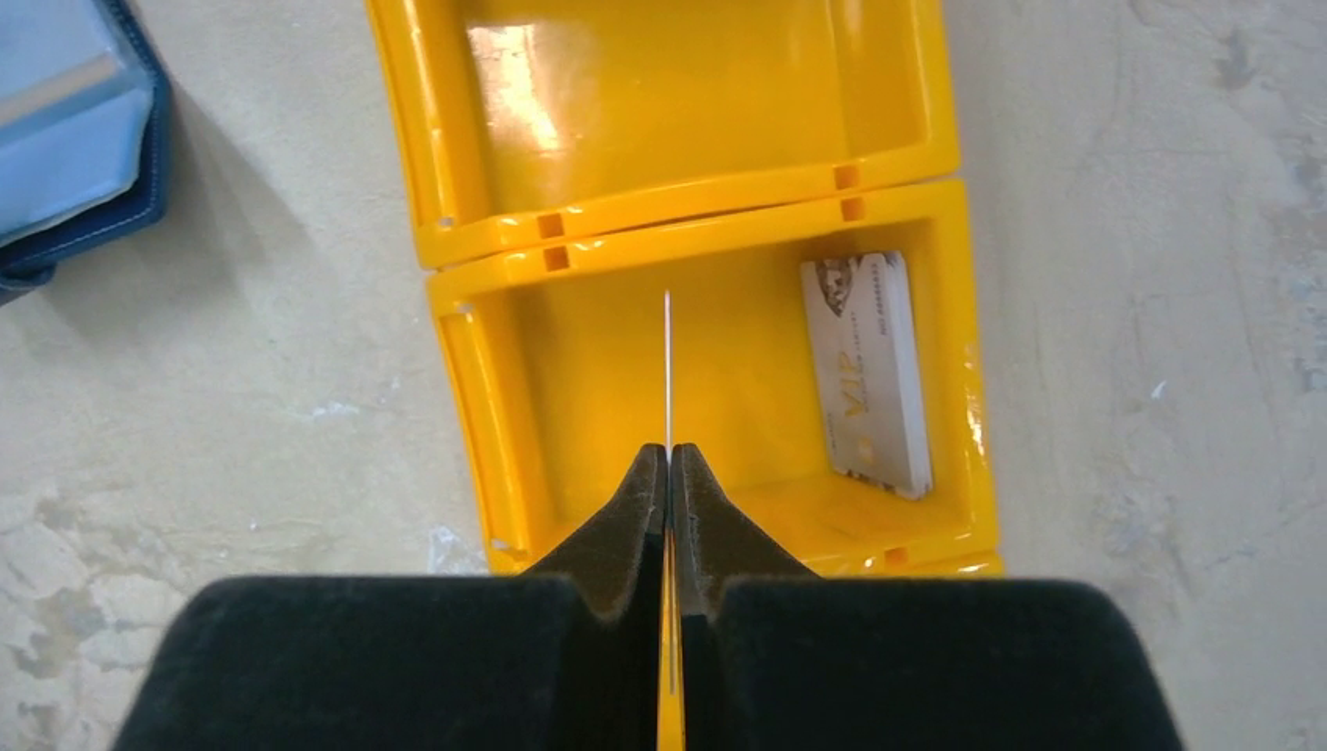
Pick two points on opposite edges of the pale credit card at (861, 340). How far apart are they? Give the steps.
Physical size: about 8.6 cm
Opposite edges: (851, 257), (881, 485)
Apparent size = sqrt((881 - 851)^2 + (485 - 257)^2) = 230 px
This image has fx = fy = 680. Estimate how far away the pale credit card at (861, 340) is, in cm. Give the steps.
Depth = focal length * physical size / apparent size = 680 * 8.6 / 230 = 25.4 cm
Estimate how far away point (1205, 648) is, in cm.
31.3
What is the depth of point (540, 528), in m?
0.261
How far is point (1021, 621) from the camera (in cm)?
3.3
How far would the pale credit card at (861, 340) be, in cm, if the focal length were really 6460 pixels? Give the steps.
Depth = focal length * physical size / apparent size = 6460 * 8.6 / 230 = 241.5 cm
